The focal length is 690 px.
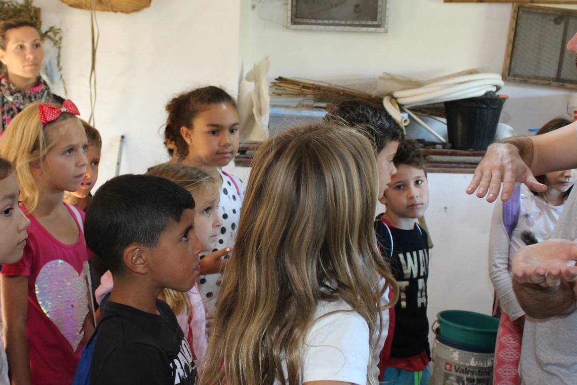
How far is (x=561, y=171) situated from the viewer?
2979 millimetres

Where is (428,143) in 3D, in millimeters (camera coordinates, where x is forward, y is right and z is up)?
(4718, 923, 325)

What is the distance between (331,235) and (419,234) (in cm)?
141

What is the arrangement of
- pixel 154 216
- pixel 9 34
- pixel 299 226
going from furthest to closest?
pixel 9 34, pixel 154 216, pixel 299 226

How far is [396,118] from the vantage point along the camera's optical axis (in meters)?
4.47

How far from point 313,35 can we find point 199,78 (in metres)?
1.00

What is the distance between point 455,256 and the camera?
4580mm

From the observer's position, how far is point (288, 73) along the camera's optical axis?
5.09 metres

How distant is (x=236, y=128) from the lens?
2.86 metres

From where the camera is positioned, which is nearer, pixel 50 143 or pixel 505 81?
pixel 50 143

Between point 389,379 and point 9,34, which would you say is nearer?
point 389,379

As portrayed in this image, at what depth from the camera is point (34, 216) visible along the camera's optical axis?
224 centimetres

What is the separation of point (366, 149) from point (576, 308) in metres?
0.66

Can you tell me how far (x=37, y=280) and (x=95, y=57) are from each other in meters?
2.70

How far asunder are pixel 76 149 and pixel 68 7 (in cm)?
246

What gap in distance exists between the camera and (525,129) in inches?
201

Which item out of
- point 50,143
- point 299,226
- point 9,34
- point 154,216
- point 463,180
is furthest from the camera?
point 463,180

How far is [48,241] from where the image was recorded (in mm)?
2176

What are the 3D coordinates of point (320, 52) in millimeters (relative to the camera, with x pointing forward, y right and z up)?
(5072, 225, 1015)

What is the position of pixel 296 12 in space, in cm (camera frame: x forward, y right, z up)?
(496, 5, 128)

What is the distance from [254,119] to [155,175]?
8.72ft

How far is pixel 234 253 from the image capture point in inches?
58.5

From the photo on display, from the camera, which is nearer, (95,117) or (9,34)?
(9,34)
